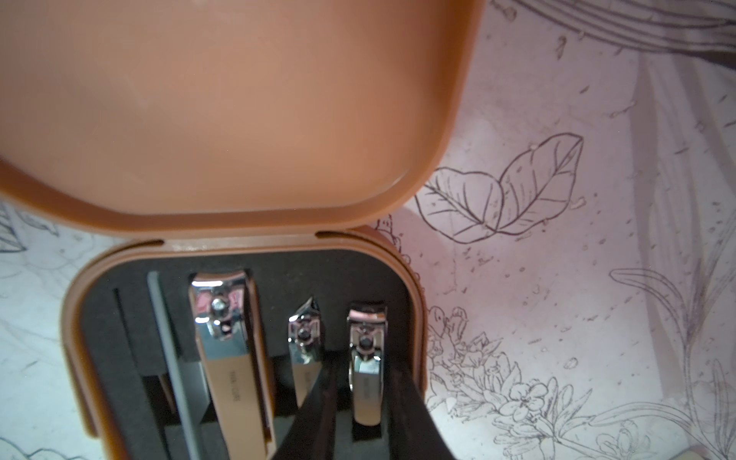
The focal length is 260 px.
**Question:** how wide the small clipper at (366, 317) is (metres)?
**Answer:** 0.011 metres, roughly.

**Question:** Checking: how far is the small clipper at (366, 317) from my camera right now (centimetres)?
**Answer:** It's roughly 8.2 centimetres from the lens.

